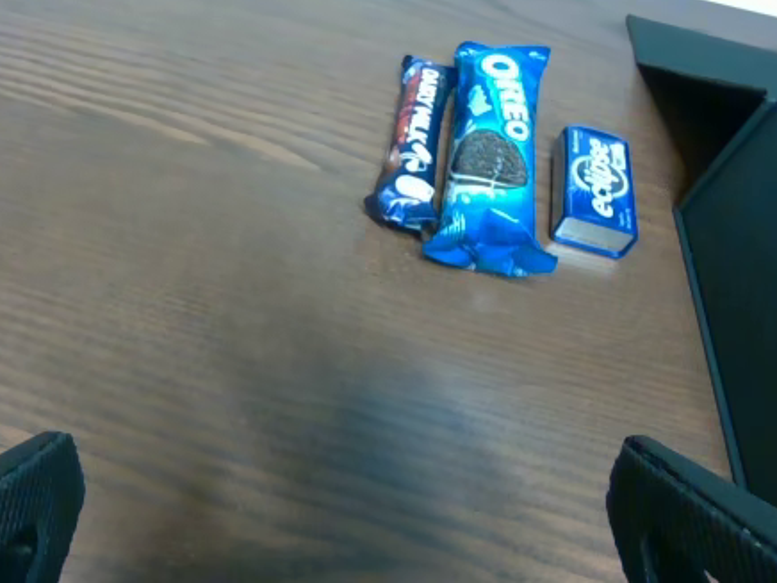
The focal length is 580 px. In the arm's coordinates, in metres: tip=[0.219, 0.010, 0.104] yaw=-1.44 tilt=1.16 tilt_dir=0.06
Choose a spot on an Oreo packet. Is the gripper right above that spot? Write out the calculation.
Oreo packet: at (485, 241)
Going straight down, the gripper lands: below the image
Offset right in the image ≈ 0.081 m
Offset up in the image ≈ 0.139 m
Image right, in the arm's axes = (cos(yaw), sin(yaw)) = (cos(-1.44), sin(-1.44)) = (0.130, -0.991)
Image up, in the arm's axes = (-sin(yaw), cos(yaw)) = (0.991, 0.130)
Move = offset right · image right + offset up · image up = 0.081 · (0.130, -0.991) + 0.139 · (0.991, 0.130) = (0.148, -0.062) m
Target = tip + move = (0.219, 0.010) + (0.148, -0.062) = (0.367, -0.052) m
Length of the move = √(0.148² + (-0.062)²) = 0.160 m
Lined up (within 0.02 m)? 0.160 ≥ 0.02, so no
